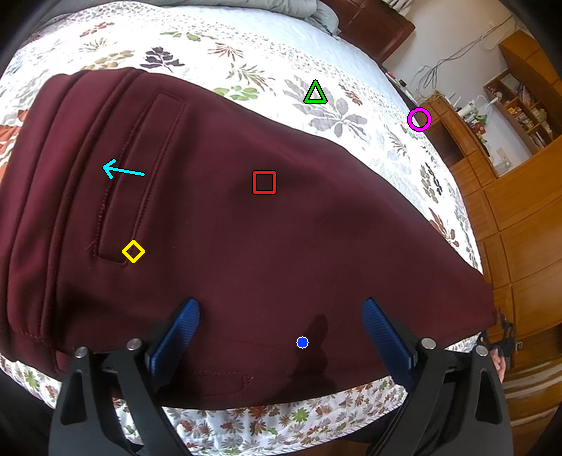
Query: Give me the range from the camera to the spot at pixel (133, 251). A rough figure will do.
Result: Close to 4 inches.
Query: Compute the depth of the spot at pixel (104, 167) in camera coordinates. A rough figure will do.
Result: 3 inches, roughly.
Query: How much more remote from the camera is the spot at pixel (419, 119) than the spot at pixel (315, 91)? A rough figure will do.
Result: Looks like 53 inches.
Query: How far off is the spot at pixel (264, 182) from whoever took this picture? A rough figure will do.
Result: Its depth is about 5 inches.
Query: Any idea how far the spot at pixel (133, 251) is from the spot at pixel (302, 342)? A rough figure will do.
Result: It comes to 4 inches.
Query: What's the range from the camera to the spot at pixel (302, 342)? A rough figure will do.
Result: Estimated at 5 inches.
